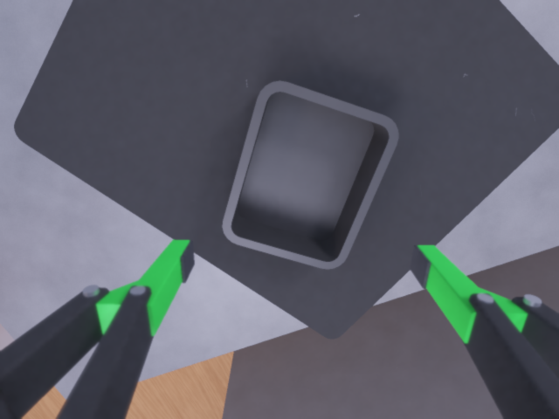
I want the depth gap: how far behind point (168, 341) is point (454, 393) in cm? Roughly 22.2 cm.
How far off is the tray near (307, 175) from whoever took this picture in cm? Roughly 28.5 cm.
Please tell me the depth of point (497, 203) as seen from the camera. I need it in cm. Roughly 29.8 cm.
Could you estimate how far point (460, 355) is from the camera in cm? Roughly 63.3 cm.
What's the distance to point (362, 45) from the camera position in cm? Roughly 25.3 cm.
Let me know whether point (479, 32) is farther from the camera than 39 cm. No.
